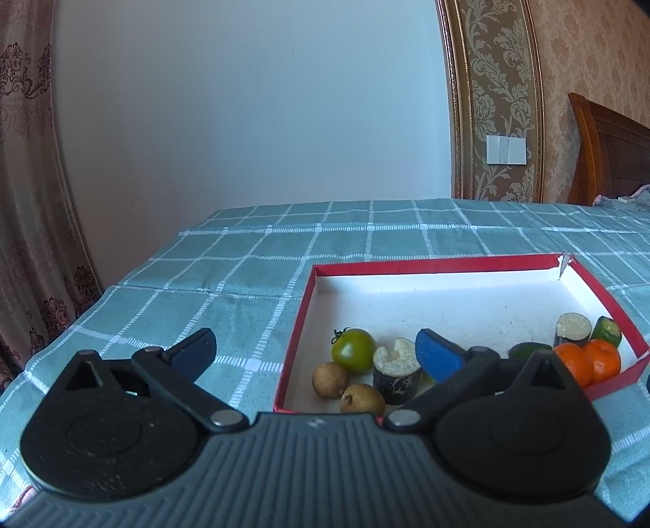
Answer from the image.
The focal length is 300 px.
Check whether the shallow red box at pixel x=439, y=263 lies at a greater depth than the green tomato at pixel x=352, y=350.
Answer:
Yes
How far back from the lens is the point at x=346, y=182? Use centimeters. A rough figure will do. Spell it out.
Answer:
Eighty-four centimetres
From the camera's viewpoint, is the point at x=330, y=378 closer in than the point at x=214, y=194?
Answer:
Yes
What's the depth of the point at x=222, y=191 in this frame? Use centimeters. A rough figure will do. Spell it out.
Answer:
Eighty-three centimetres
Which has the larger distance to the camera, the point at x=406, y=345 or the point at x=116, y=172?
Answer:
The point at x=116, y=172
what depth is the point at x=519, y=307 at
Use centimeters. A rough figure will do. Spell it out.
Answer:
Twenty-six centimetres
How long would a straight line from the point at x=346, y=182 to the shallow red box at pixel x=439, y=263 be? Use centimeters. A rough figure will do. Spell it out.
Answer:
Fifty-eight centimetres
